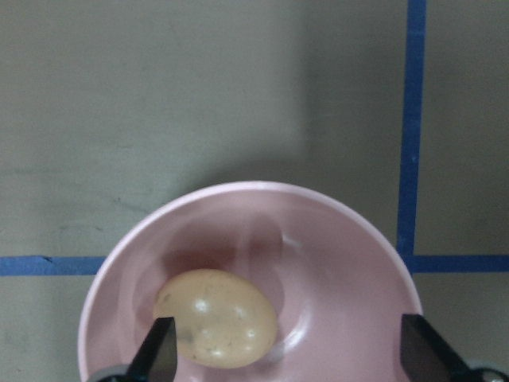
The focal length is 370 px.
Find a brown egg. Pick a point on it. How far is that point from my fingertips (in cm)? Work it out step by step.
Where the fingertips would meet: pixel (285, 324), depth ≈ 16.0 cm
Brown egg: pixel (225, 318), depth ≈ 16.6 cm
Forward = object depth - fingertip depth = 16.6 - 16.0 = 0.6 cm
Right of the fingertips ≈ -2.7 cm
Down from the fingertips ≈ -0.1 cm
Total distance = sqrt(forward^2 + right^2 + down^2) = sqrt(0.6^2 + (-2.7)^2 + (-0.1)^2) = 2.8 cm
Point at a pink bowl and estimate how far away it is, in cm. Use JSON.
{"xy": [338, 286], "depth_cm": 18.3}
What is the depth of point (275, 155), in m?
0.191
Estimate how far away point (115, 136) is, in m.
0.187
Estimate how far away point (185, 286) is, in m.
0.169
